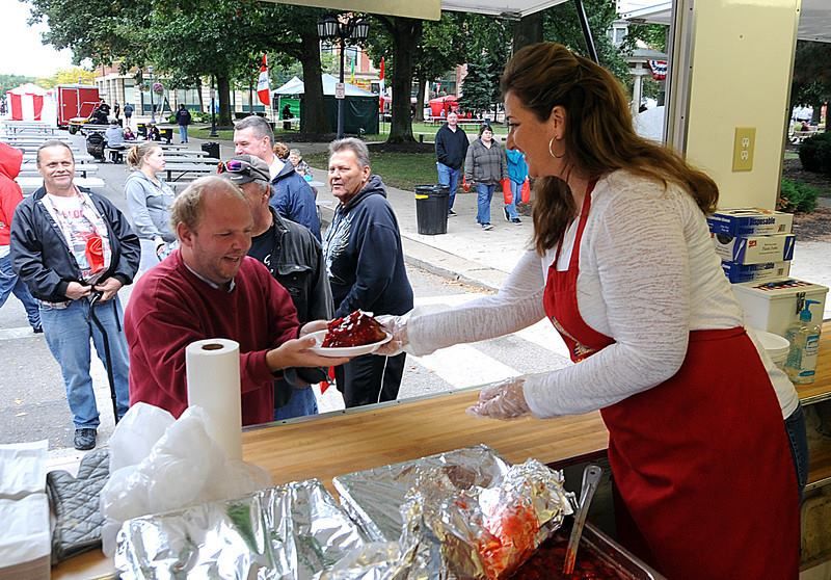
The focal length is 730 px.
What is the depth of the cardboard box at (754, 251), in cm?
288.9
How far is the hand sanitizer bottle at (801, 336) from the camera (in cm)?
262.5
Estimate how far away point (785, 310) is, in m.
2.725
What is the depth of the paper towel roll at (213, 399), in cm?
151.8
